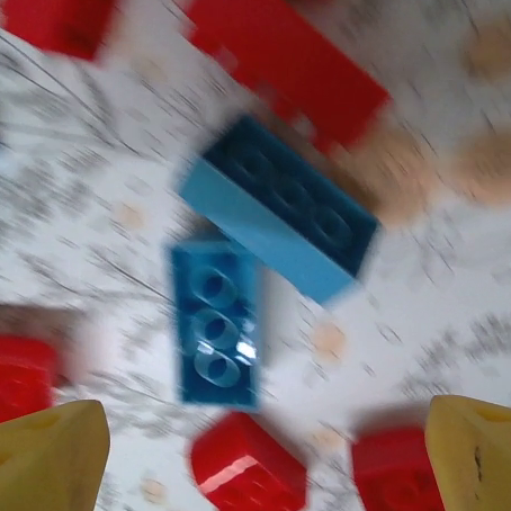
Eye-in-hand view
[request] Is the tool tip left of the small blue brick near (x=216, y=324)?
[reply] no
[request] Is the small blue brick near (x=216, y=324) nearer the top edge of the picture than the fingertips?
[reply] yes
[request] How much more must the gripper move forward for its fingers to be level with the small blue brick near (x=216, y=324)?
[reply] about 0.064m
